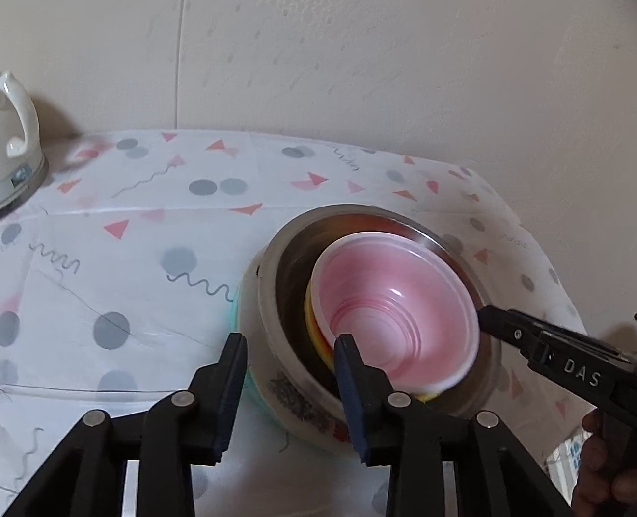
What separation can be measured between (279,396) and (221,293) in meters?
0.104

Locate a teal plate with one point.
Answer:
(234,313)

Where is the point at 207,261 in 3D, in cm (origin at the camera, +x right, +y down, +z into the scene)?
(-9.3, 0.2, 24.4)

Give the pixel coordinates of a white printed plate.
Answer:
[291,395]

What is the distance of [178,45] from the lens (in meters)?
0.286

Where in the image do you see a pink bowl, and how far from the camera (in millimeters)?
(394, 308), 227 millimeters

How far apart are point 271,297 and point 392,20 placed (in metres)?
0.438

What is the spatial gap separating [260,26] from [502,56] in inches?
18.34

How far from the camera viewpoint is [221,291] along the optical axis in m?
0.230

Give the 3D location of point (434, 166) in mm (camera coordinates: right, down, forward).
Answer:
(218, -170, 513)

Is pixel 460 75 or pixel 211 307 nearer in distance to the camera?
pixel 211 307

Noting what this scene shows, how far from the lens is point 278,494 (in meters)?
0.145

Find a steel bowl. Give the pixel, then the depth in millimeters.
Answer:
[286, 282], 179 millimeters

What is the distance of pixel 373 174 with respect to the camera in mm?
418

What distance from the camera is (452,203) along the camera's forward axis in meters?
0.433

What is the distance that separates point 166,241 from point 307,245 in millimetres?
135

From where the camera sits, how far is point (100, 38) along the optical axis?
22.7 centimetres

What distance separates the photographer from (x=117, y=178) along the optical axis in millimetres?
278

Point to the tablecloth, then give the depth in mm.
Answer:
(95, 273), 201 mm

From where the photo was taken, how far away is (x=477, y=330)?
18.0 centimetres

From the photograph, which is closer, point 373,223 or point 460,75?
point 373,223

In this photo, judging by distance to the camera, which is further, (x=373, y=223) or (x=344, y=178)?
(x=344, y=178)
